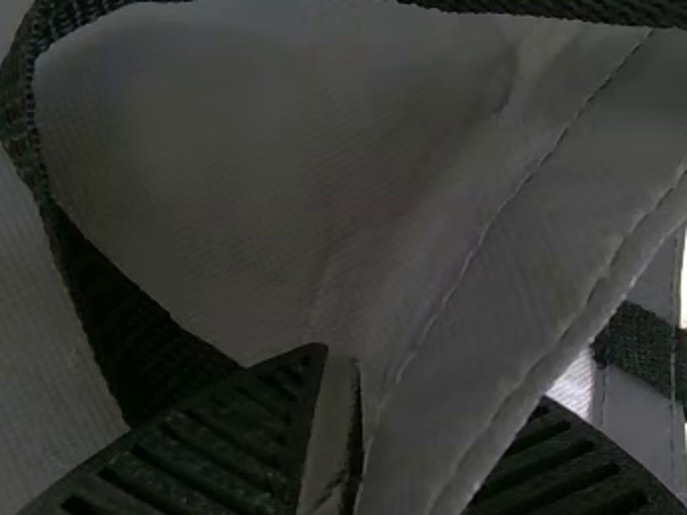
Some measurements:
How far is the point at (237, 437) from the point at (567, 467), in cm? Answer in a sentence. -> A straight line from the point at (237, 437) to the point at (567, 467) would be 4.3 cm long.
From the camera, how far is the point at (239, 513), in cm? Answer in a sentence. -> The estimated depth of the point at (239, 513) from the camera is 9.3 cm.
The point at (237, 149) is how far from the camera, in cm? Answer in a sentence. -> From where the picture was taken, the point at (237, 149) is about 22.2 cm away.
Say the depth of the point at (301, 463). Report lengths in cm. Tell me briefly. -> The point at (301, 463) is at a depth of 9.8 cm.
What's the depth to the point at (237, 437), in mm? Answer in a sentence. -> Measured from the camera, the point at (237, 437) is 104 mm away.
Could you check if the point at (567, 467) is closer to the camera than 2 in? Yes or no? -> No
